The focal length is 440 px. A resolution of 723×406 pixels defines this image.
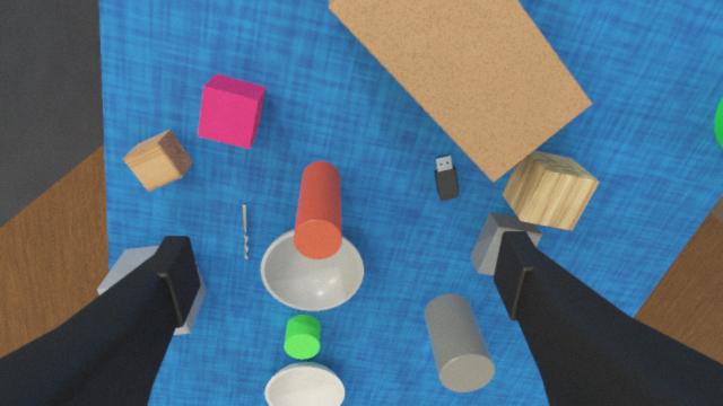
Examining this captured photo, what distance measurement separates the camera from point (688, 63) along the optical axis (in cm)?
32.5

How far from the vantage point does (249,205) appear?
1.196 ft

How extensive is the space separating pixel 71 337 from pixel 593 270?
0.442 meters

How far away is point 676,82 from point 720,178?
10.9cm

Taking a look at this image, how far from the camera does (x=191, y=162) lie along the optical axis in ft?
1.109

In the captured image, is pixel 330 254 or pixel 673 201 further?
pixel 673 201

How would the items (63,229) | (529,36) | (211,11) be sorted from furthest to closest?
(63,229)
(211,11)
(529,36)

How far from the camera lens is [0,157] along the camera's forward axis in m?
0.742

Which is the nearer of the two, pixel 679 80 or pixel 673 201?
pixel 679 80

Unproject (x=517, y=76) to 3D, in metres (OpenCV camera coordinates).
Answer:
(0.094, -0.076, 0.262)

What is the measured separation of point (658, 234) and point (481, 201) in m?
0.175

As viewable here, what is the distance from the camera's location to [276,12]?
293mm

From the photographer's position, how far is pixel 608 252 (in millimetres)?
409

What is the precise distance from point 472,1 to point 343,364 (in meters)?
0.371

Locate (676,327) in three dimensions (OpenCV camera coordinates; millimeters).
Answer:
(1219, 484, 1693)

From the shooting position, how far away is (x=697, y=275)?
156.6cm

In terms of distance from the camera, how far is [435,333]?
0.395 meters
